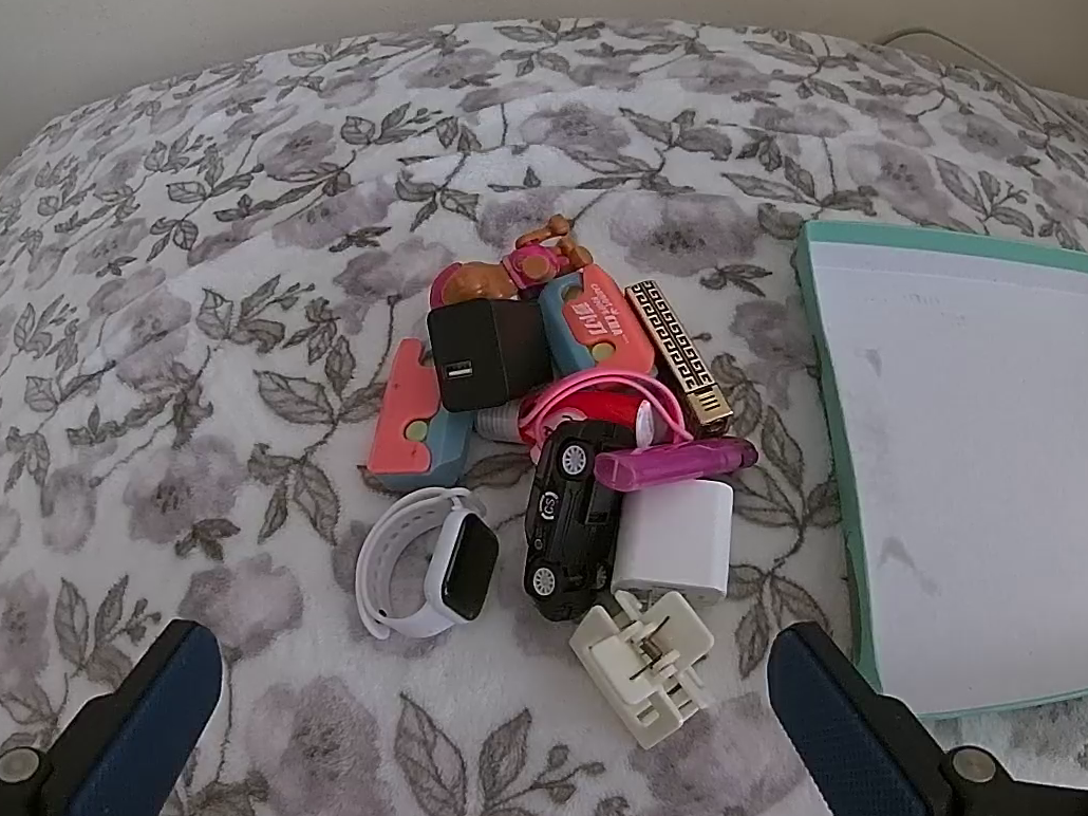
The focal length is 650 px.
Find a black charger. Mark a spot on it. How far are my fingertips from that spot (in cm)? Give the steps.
Where the fingertips would meet: pixel (489, 611), depth ≈ 13.1 cm
Black charger: pixel (484, 355), depth ≈ 25.4 cm
Forward = object depth − fingertip depth = 25.4 − 13.1 = 12.3 cm
Right of the fingertips ≈ -0.2 cm
Down from the fingertips ≈ -6.8 cm
Distance = √(forward² + right² + down²) = √(12.3² + (-0.2)² + (-6.8)²) = 14.1 cm
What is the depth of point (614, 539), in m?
0.246
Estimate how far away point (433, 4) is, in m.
0.525
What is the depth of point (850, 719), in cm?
7.8
